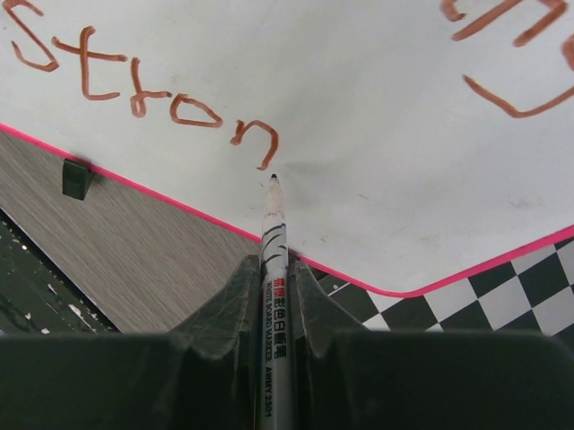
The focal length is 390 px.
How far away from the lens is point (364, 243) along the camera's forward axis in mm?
230

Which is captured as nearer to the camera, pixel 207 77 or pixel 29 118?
pixel 207 77

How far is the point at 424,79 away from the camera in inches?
5.35

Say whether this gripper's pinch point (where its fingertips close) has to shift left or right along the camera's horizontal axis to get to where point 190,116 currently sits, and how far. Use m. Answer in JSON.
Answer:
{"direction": "left", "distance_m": 0.041}

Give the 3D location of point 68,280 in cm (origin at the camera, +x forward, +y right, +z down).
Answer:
(28.0, -15.9, 4.8)

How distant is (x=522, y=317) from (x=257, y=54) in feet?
0.985

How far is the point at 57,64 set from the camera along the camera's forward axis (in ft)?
0.567

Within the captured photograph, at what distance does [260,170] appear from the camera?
19.9 centimetres

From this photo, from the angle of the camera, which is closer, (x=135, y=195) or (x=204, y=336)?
(x=204, y=336)

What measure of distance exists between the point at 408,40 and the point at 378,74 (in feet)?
0.051

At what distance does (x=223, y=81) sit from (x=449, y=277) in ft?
0.575

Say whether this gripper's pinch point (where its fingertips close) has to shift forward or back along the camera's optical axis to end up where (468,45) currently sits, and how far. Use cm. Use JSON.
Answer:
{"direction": "back", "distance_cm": 2.7}

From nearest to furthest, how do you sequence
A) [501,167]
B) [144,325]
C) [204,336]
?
[204,336], [501,167], [144,325]

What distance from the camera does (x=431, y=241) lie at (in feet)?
0.695

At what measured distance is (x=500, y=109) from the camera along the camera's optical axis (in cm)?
13.8

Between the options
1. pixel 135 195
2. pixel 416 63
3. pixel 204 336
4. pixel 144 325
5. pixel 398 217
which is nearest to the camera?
pixel 204 336

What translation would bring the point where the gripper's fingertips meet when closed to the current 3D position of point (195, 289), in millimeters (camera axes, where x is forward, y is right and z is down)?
(145, -65, 37)

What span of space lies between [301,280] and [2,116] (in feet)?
0.673

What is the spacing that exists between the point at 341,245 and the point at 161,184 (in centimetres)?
11.5

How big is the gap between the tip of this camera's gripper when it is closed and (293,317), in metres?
0.045

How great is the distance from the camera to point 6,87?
194mm

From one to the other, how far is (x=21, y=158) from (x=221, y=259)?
5.93 inches

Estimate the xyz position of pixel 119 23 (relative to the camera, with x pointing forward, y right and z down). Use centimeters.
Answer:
(14.8, -6.4, -7.3)

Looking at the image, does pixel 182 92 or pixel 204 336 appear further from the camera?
pixel 182 92

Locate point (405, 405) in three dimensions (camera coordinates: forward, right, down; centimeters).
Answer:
(3.0, 0.9, 1.5)

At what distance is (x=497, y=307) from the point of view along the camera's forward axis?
1.009ft

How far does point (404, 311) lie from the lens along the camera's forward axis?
29.9cm
